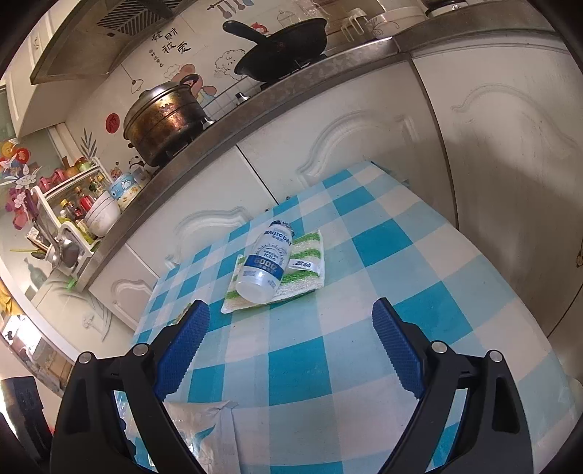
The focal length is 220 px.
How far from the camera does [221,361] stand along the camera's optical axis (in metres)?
0.214

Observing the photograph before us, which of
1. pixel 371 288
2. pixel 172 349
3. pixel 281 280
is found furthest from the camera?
pixel 281 280

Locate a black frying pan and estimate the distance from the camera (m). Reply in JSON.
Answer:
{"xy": [280, 50], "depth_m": 0.411}

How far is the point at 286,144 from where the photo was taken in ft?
1.340

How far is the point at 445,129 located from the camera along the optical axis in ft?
1.177

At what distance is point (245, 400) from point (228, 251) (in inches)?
11.87

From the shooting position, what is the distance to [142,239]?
0.497 m

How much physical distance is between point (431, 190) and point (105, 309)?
125.9 cm

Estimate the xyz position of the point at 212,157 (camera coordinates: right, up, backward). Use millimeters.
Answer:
(-161, 168, -408)

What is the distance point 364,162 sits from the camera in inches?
16.06

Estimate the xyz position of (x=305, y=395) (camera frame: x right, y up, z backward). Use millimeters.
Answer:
(10, -120, -146)

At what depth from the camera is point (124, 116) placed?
71.7cm

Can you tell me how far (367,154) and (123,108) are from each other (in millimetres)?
1097

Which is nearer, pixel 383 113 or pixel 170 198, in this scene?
pixel 383 113

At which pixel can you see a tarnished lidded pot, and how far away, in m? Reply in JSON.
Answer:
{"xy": [164, 121], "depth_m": 0.488}

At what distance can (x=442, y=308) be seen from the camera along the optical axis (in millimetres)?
139

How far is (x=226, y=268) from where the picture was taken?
0.374 metres

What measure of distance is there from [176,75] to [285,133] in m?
0.750
